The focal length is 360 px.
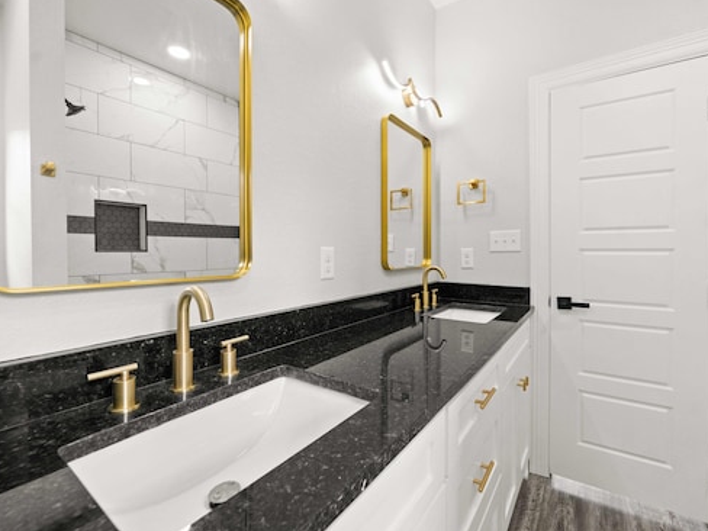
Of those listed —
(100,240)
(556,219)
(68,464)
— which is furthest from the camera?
(556,219)

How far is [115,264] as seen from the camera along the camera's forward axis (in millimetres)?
812

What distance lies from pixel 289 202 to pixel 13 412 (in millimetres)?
792

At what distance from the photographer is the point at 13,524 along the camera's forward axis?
417 millimetres

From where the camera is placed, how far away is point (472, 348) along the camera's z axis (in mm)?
1057

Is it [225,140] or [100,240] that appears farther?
[225,140]

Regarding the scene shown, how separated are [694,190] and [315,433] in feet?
5.92

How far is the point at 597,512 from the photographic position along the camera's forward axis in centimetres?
157

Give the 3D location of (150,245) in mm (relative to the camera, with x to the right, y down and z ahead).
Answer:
(-467, -47, 871)

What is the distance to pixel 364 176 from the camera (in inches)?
61.7

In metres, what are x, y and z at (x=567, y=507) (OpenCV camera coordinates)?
(0.99, 1.10, 1.62)

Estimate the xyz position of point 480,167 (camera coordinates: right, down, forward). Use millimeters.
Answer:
(734, -563, 2004)

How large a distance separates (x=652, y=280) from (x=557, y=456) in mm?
987

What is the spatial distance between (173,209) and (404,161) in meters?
1.24

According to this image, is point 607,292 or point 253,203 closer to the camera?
point 253,203

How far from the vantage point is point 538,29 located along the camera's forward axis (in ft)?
5.95

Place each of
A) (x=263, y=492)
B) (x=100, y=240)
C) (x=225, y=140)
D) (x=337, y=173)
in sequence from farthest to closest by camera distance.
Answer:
(x=337, y=173), (x=225, y=140), (x=100, y=240), (x=263, y=492)

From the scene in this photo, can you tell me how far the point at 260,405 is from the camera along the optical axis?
2.83 ft

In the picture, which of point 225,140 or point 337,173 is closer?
point 225,140

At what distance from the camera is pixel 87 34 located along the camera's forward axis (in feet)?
2.51

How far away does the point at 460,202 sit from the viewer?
80.8 inches

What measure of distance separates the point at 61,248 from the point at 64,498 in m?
0.47

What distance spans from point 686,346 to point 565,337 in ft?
1.56
